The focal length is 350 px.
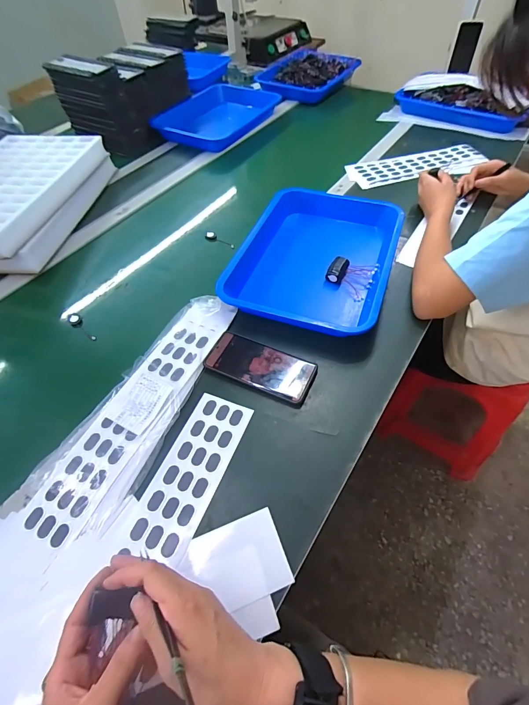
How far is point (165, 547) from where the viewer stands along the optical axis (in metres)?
0.392

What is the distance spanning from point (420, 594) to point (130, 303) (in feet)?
3.355

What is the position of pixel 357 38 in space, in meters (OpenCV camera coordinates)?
(0.557, -1.891, 2.092)

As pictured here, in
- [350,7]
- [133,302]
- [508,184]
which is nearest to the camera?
[133,302]

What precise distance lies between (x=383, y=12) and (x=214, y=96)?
5.336 feet

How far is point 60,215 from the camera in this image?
71.9cm

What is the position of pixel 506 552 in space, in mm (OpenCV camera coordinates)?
(672, 555, 966)

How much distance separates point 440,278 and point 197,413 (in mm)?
413

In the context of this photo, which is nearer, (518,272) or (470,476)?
(518,272)

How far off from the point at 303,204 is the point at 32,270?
0.547 meters

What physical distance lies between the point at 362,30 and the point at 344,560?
2.727 m

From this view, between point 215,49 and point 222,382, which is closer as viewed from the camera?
point 222,382

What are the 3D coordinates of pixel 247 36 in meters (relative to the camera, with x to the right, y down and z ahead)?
(-0.072, -1.374, 1.514)

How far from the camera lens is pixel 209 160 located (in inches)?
36.34

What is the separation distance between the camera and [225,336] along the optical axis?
0.560 m

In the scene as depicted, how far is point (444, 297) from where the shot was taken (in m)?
0.531

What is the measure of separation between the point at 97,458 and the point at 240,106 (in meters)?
1.127

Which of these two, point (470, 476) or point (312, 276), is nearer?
point (312, 276)

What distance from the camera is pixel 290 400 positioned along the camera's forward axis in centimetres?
49.4

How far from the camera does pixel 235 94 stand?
1.114 m

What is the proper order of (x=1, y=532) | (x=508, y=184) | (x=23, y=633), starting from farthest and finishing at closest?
(x=508, y=184) > (x=1, y=532) > (x=23, y=633)

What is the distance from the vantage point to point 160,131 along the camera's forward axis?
0.959 m

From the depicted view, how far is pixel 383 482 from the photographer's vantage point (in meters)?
1.090
